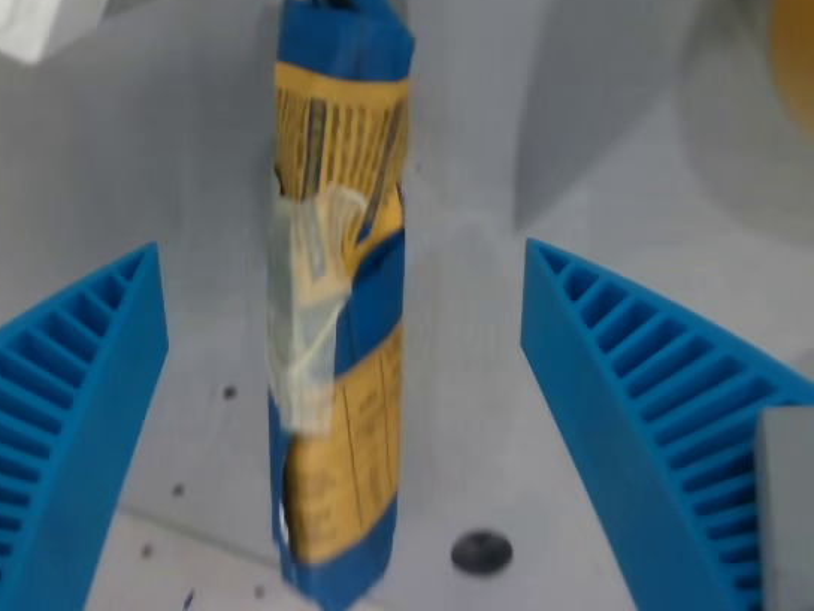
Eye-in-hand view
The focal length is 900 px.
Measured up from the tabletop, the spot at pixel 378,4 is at 0.019 m.
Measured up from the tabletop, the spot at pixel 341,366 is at 0.033 m.
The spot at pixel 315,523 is 0.036 m above the tabletop.
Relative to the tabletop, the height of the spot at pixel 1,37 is 0.046 m.
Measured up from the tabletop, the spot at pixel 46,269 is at 0.000 m.
